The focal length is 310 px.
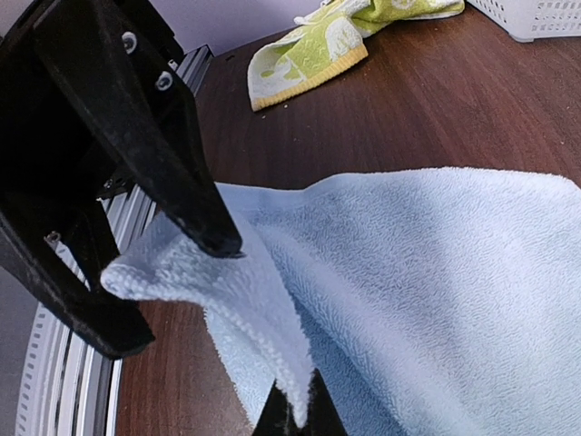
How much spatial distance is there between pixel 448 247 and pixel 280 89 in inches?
8.43

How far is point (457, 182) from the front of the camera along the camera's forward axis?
151 mm

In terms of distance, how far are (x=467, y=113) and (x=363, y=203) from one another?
0.112 m

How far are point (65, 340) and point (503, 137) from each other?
1.249 ft

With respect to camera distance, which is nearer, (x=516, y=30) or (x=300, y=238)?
(x=300, y=238)

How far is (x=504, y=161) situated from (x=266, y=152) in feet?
0.572

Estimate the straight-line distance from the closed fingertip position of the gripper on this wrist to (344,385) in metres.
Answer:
0.047

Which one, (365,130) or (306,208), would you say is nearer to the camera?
(306,208)

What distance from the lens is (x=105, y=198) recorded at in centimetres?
29.3

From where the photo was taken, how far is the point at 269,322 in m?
0.072

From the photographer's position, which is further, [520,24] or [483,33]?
[483,33]

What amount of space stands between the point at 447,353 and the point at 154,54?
0.545 ft

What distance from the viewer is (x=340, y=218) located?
17.7 centimetres

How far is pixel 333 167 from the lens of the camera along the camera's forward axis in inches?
8.14

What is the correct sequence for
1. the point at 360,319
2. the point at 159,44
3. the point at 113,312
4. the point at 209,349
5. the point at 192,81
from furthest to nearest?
the point at 192,81, the point at 209,349, the point at 360,319, the point at 159,44, the point at 113,312

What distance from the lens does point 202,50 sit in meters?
0.432

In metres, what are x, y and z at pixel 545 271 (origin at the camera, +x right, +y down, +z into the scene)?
(0.123, 0.027, 0.115)

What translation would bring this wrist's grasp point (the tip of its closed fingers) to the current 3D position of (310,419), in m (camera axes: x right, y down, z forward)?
(0.002, -0.007, -0.030)

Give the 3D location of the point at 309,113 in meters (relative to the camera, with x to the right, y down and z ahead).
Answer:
(0.012, -0.085, 0.249)

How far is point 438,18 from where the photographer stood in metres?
0.279

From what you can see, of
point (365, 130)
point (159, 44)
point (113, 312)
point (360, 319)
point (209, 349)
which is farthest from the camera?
point (365, 130)

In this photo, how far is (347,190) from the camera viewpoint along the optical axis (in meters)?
0.181

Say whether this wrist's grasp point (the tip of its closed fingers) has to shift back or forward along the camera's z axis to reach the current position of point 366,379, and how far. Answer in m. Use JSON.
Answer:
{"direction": "forward", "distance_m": 0.032}

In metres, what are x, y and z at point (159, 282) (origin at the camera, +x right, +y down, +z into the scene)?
(-0.032, 0.016, 0.067)

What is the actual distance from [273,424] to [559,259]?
0.150 m

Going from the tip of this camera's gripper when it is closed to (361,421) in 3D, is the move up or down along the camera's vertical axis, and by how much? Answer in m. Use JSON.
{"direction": "down", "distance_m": 0.037}

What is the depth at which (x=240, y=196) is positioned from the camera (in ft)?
0.681
